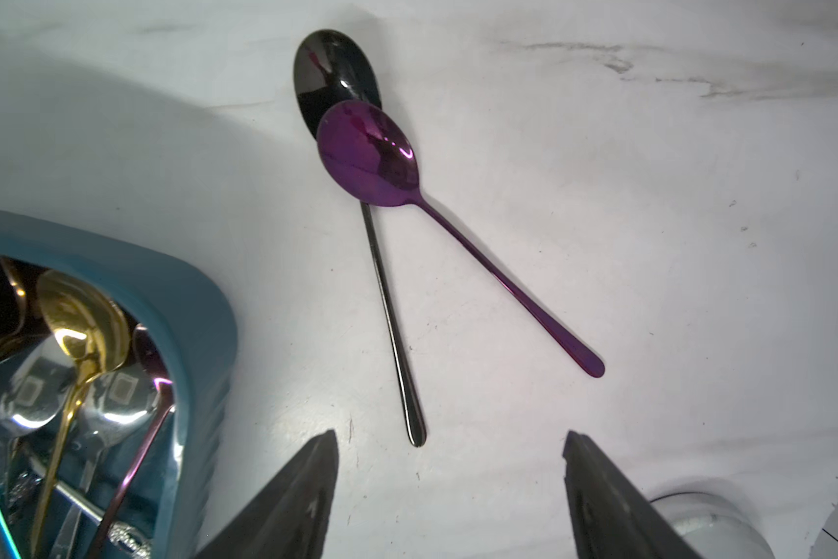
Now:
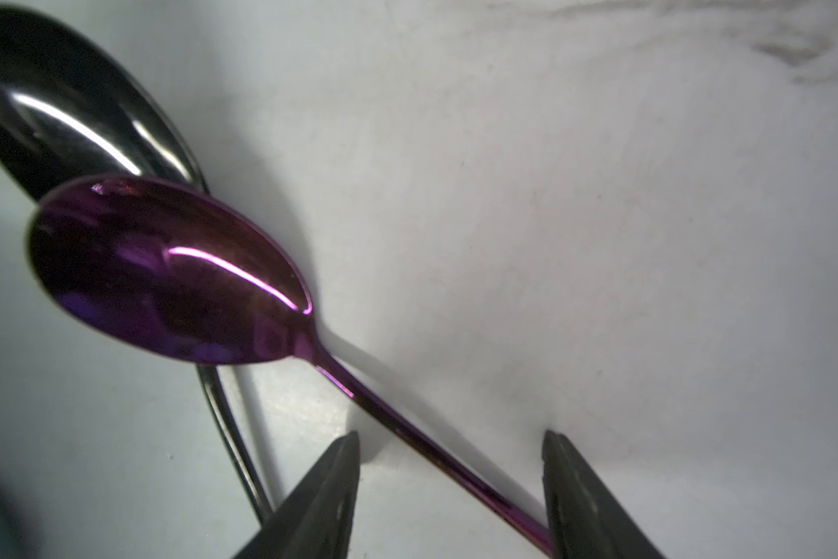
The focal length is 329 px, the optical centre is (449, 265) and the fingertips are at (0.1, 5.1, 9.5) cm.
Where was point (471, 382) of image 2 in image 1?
[493, 218]
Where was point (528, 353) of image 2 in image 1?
[519, 202]
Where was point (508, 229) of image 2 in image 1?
[508, 140]
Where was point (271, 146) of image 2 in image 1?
[403, 97]
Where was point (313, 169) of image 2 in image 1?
[422, 109]
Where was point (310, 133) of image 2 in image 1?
[422, 92]
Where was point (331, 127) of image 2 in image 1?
[431, 90]
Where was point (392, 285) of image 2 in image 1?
[456, 167]
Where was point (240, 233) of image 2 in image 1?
[395, 135]
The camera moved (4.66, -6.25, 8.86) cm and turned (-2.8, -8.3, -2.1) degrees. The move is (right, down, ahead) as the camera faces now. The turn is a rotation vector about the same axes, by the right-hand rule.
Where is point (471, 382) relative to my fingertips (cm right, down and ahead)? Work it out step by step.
In image 1: (493, 218)
Lens distortion: small, but non-square pixels can throw off triangulation
Estimated depth ≈ 9.1 cm
Right of the camera ≈ 0.6 cm
Down from the camera ≈ 3.0 cm
Offset = (right, down, depth) − fingertips = (0.6, 3.0, 9.1) − (0.1, 5.1, 9.5) = (0.5, -2.1, -0.4) cm
Is that point where the fingertips would close? no
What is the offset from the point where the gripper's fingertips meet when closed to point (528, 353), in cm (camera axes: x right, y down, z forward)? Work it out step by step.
In image 1: (519, 202)
Lens distortion: small, but non-square pixels can throw off triangulation
Estimated depth ≈ 8.9 cm
Right of the camera ≈ 2.2 cm
Down from the camera ≈ 2.2 cm
Offset = (right, down, depth) − fingertips = (2.2, 2.2, 8.9) − (0.1, 5.1, 9.5) = (2.1, -2.9, -0.6) cm
Is that point where the fingertips would close? no
